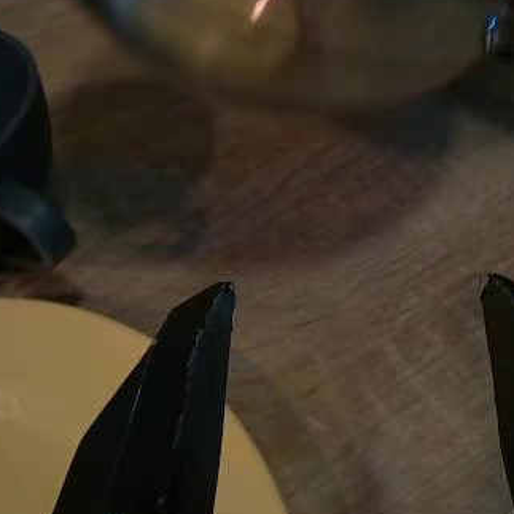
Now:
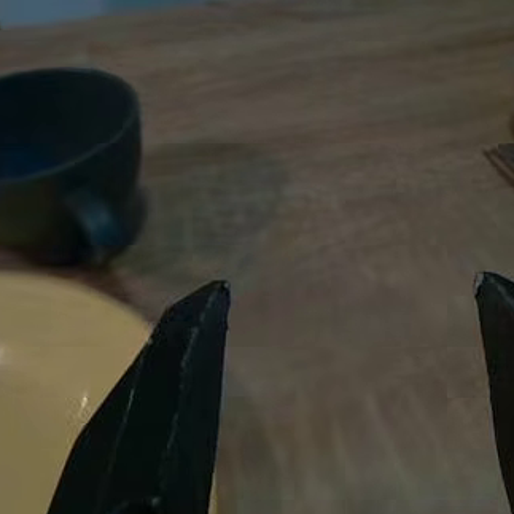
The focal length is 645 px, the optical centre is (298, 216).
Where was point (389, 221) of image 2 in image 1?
[340, 141]
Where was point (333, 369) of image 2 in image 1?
[342, 321]
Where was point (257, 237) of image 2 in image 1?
[203, 188]
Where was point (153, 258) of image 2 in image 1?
[93, 238]
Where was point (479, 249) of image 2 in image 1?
[442, 153]
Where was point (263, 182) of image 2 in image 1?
[185, 120]
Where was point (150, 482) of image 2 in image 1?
on the gripper
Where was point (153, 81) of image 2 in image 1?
[8, 18]
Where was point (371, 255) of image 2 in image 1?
[335, 182]
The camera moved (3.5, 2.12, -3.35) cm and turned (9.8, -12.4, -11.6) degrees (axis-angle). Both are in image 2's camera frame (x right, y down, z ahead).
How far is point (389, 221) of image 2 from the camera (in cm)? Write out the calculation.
Same point in image 1: (340, 141)
Lens distortion: small
With the camera's turn undone = (340, 141) rotated by (-9.8, 12.4, 11.6) degrees = (487, 275)
Parallax in x = 487 - 389 = 98 px
Pixels from centre = 487 - 298 = 189 px
Depth = (focal length * move right - pixels from centre * move ahead) / parallax = (645 * 3.5 - 189 * (-3.35)) / 98 = (2257.5 - (-633.15)) / 98 = 2890.65 / 98 = 29.5 cm
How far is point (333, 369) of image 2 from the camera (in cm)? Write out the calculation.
Same point in image 1: (342, 321)
Lens distortion: small
With the camera's turn undone = (342, 321) rotated by (-9.8, 12.4, 11.6) degrees = (455, 467)
Parallax in x = 455 - 333 = 122 px
Pixels from centre = 455 - 298 = 157 px
Depth = (focal length * move right - pixels from centre * move ahead) / parallax = (645 * 3.5 - 157 * (-3.35)) / 122 = (2257.5 - (-525.95)) / 122 = 2783.45 / 122 = 22.8 cm
